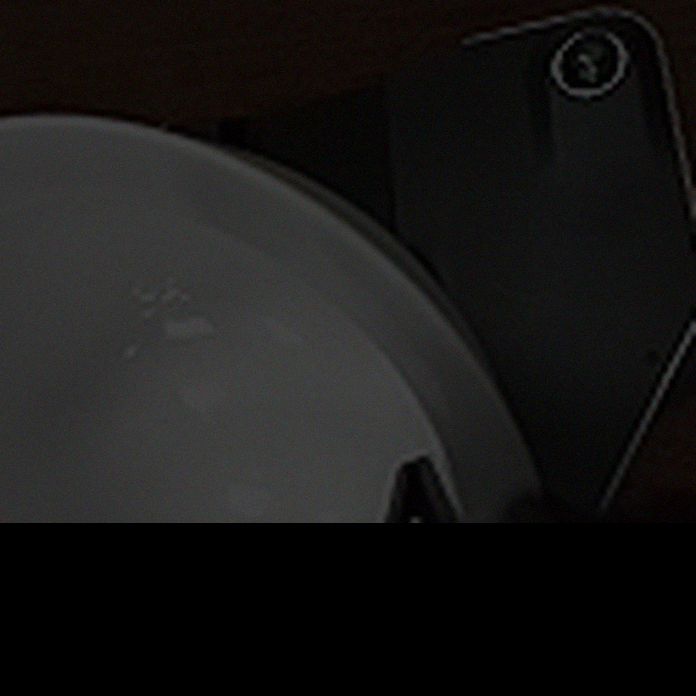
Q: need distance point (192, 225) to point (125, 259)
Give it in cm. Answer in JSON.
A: {"result_cm": 2.5}
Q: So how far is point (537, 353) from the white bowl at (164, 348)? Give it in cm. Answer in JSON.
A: {"result_cm": 29.6}
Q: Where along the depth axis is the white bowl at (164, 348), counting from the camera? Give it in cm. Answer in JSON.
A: {"result_cm": 15.8}
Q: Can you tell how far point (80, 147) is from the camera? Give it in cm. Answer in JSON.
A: {"result_cm": 12.3}
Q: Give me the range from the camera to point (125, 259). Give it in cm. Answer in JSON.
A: {"result_cm": 14.9}
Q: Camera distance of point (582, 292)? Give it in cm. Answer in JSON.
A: {"result_cm": 36.6}
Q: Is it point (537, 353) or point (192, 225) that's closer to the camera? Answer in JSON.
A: {"result": "point (192, 225)"}
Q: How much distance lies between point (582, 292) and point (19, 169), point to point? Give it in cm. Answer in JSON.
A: {"result_cm": 35.1}
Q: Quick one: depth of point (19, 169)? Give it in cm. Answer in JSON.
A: {"result_cm": 13.1}
